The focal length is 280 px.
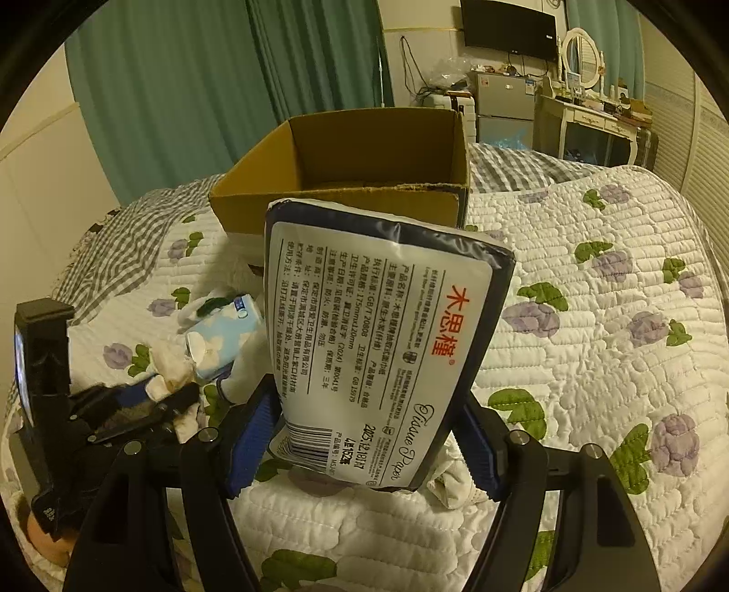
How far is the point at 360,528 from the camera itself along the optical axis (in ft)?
0.401

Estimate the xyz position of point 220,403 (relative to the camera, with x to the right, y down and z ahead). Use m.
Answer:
(-0.114, 0.077, 0.194)

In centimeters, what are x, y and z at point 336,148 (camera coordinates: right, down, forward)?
(-3.4, -19.9, 31.4)

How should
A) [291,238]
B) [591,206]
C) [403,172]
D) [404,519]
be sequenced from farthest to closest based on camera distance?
[403,172] > [591,206] > [404,519] > [291,238]

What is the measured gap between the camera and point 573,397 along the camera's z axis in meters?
0.145

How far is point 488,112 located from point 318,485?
182.1 centimetres

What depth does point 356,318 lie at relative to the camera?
8.1 cm

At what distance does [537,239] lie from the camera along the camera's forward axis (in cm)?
24.5

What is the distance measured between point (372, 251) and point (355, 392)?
46 mm

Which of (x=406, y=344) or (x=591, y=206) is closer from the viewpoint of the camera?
(x=406, y=344)

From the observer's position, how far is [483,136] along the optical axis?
1.350m

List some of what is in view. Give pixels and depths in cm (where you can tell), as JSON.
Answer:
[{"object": "wall TV", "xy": [510, 27]}, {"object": "quilted floral bedspread", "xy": [592, 318], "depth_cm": 17.4}, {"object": "mirror", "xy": [582, 61]}, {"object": "open cardboard box", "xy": [346, 164], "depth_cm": 33.2}]

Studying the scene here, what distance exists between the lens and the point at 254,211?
7.84 inches

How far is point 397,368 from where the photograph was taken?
0.085 meters

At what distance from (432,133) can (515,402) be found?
0.943 feet

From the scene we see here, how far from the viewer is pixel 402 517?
12.4 centimetres

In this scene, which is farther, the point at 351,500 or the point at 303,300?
the point at 351,500

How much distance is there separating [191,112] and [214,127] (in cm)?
19.5
